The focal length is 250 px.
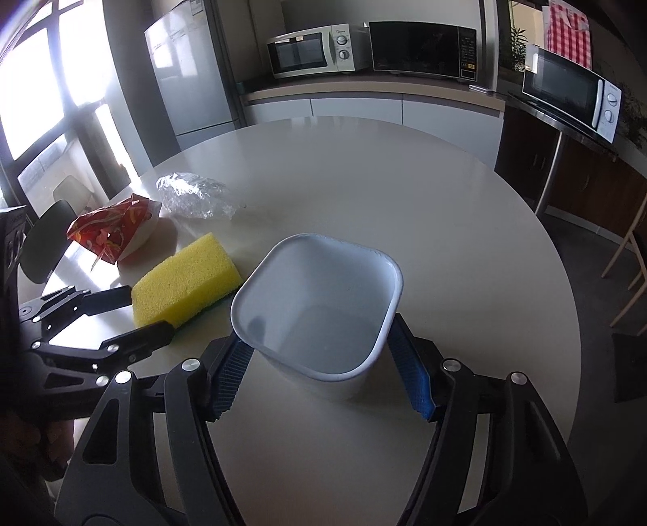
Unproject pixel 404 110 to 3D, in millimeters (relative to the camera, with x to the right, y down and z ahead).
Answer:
(318, -583, 824)

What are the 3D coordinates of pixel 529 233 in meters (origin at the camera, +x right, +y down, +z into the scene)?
(0.211, -0.026, 0.191)

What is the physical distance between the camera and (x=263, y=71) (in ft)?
3.68

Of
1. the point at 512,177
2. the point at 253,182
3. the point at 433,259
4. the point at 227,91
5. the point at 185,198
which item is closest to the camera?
the point at 433,259

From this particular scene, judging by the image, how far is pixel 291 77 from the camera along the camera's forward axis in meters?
1.12

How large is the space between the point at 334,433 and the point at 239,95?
143.5 centimetres

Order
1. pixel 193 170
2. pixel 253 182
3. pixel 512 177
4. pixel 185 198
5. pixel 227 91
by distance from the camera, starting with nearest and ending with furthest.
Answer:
pixel 185 198
pixel 253 182
pixel 193 170
pixel 227 91
pixel 512 177

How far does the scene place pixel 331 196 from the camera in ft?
0.88

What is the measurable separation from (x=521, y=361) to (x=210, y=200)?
299 millimetres

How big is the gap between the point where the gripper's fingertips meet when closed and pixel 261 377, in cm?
5.8

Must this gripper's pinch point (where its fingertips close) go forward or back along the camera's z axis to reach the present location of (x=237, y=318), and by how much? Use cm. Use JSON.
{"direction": "back", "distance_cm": 3.3}

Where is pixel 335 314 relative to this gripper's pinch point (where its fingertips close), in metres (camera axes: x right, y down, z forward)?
(0.006, -0.005, 0.008)

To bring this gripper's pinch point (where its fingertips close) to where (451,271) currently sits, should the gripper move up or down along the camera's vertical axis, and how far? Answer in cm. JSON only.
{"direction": "up", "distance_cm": 2.6}

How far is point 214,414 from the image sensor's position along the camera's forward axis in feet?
0.22

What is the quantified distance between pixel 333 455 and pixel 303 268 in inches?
4.15

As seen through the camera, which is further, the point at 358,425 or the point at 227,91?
the point at 227,91

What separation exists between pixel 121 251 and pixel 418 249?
1.004 ft

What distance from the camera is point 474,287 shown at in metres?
0.16

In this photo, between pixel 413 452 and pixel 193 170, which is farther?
pixel 193 170

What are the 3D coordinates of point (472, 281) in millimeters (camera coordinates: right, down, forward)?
(116, 18, 168)

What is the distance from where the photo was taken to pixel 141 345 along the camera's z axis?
11.2 centimetres

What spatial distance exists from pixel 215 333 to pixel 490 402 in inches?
6.87

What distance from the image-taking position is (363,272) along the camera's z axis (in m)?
0.12

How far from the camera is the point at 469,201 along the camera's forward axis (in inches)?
9.22

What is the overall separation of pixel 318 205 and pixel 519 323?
217mm

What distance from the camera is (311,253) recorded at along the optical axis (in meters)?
0.12
